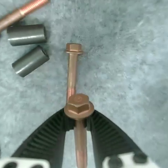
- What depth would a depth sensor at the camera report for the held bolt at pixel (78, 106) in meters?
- 0.116m
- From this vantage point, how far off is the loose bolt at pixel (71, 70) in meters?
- 0.170m
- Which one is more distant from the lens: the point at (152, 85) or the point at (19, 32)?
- the point at (152, 85)
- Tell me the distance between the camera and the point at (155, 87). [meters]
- 0.195m
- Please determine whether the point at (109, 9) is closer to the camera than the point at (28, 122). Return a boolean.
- true
